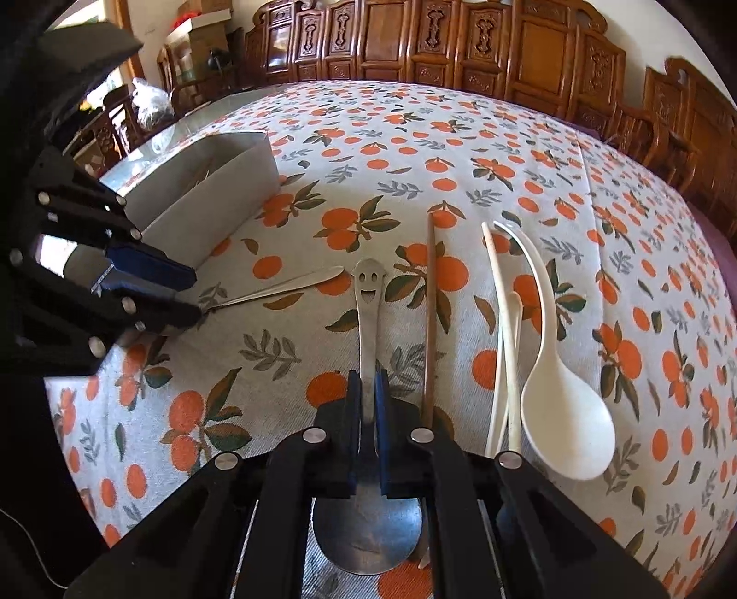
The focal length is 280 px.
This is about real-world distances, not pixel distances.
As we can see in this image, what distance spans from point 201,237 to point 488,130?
37.3 centimetres

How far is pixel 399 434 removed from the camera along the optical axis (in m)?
0.08

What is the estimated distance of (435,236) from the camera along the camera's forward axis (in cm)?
18.4

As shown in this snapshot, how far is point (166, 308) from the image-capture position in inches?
4.70

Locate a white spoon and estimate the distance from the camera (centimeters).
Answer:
(566,414), 10.4 centimeters

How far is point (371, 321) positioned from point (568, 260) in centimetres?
15.2

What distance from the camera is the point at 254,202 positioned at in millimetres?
211

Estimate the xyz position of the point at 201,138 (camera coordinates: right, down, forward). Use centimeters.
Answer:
(-17.7, -18.5, 22.6)

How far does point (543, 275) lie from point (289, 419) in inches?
5.89

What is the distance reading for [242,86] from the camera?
1318mm

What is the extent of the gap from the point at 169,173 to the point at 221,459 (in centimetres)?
28.8

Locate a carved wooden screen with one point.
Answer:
[438, 42]

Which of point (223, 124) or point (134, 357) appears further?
point (223, 124)

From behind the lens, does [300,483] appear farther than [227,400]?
No

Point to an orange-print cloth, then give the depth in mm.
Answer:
[414, 151], 262 mm

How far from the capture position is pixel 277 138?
31.8 cm

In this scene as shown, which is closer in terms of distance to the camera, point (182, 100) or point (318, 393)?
point (318, 393)

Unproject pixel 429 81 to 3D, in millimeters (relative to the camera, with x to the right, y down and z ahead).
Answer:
(275, -994, 910)

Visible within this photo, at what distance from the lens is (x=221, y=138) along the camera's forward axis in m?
0.23

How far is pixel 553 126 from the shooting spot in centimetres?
35.1
